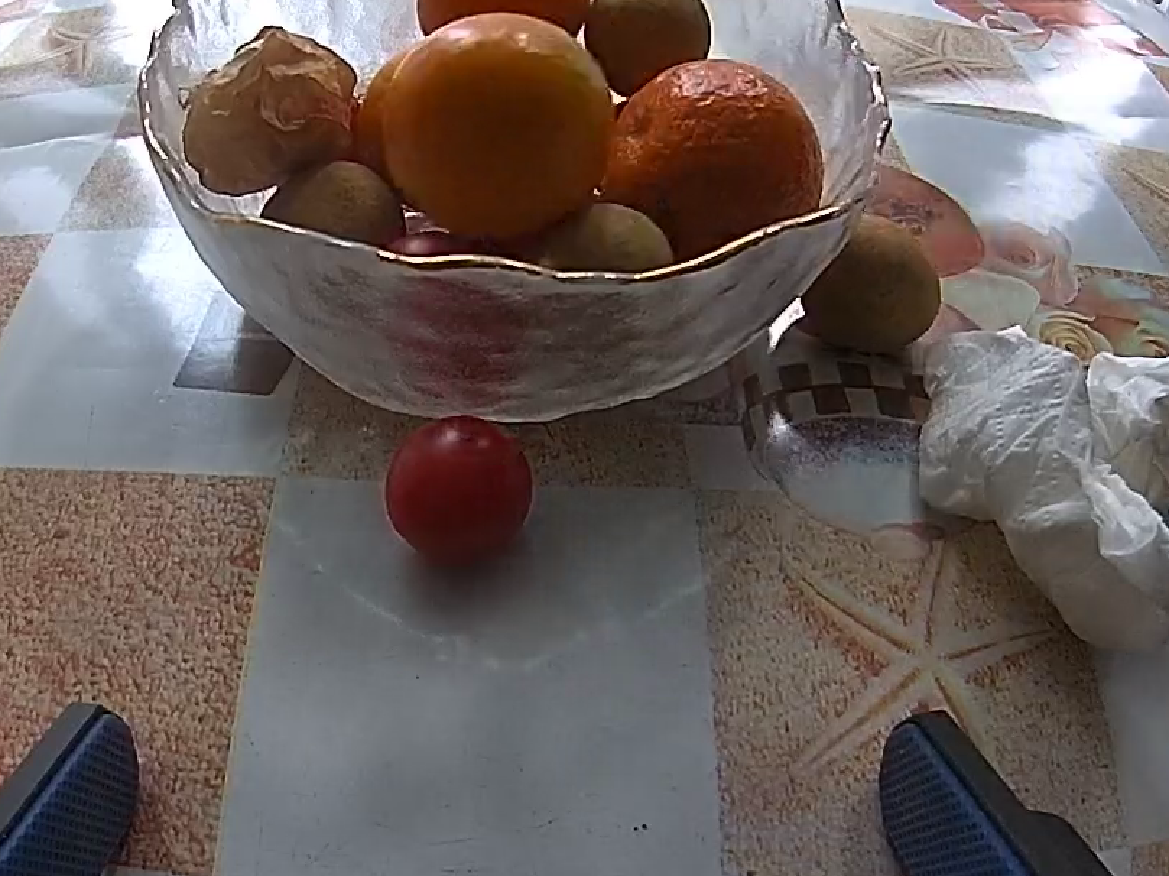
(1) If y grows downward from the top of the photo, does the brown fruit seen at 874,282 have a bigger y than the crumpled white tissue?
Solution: no
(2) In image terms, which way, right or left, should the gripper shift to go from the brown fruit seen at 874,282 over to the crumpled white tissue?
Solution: right
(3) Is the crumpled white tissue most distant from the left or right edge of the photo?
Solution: left
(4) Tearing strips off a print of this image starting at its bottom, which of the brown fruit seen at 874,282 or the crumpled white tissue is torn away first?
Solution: the crumpled white tissue
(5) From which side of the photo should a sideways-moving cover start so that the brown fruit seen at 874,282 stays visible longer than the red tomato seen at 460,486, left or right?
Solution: left
